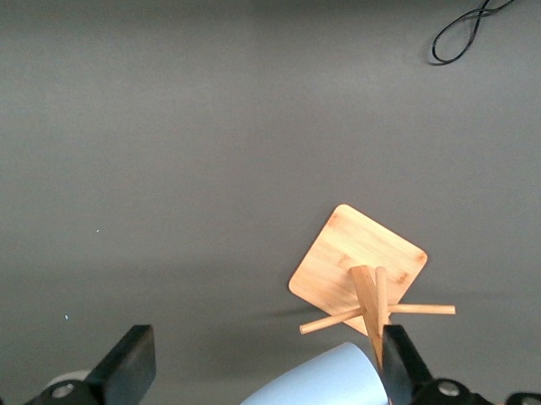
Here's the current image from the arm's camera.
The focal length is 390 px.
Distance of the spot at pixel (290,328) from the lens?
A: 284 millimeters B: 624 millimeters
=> B
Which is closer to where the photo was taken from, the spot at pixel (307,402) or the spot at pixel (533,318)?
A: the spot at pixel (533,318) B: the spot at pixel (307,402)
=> B
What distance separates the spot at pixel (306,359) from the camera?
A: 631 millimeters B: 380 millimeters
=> A
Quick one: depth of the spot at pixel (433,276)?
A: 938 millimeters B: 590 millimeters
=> B
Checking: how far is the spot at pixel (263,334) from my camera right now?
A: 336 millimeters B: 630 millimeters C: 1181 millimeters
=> B
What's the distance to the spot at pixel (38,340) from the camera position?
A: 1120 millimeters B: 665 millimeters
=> B
